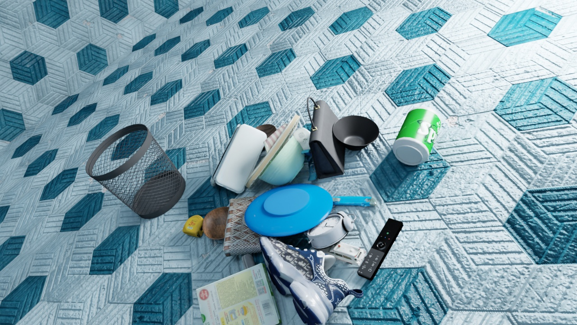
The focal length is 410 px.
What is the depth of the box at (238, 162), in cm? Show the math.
Edges: (253, 127), (225, 188)
Physical span across the view ≈ 20.6 cm
Span in pixels = √((253 − 225)² + (188 − 127)²) = 67 px
Depth = focal length × physical span / span in pixels = 410 × 20.6 / 67 = 126.1 cm
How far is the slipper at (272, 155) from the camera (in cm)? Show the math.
Edges: (299, 116), (246, 187)
Physical span across the view ≈ 26.0 cm
Span in pixels = √((299 − 246)² + (187 − 116)²) = 89 px
Depth = focal length × physical span / span in pixels = 410 × 26.0 / 89 = 119.8 cm
